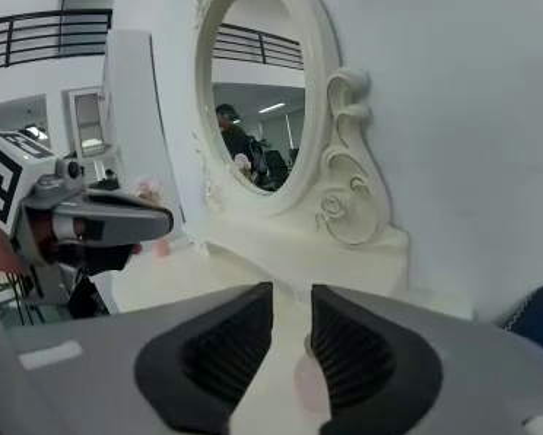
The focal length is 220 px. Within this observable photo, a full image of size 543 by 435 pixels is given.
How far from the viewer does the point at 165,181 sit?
1172 mm

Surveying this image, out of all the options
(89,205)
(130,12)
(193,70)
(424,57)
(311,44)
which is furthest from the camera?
(130,12)

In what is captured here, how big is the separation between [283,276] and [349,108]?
305mm

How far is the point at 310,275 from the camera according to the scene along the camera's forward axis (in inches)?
14.83

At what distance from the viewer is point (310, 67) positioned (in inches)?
12.51

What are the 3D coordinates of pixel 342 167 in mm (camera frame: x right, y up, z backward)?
(121, 85, -357)

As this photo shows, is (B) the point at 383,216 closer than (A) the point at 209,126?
Yes

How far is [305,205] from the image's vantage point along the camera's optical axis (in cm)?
46.1

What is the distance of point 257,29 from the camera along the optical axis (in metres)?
0.409

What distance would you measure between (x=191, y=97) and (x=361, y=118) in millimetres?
580

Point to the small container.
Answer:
[305, 377]

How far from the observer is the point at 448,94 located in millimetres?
218

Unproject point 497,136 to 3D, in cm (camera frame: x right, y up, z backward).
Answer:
(29.7, 9.6, -19.3)

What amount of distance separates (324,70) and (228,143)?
1.395 ft

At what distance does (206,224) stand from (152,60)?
3.323 ft

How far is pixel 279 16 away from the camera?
344 millimetres

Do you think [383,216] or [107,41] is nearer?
[383,216]

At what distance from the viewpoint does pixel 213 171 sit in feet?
2.296
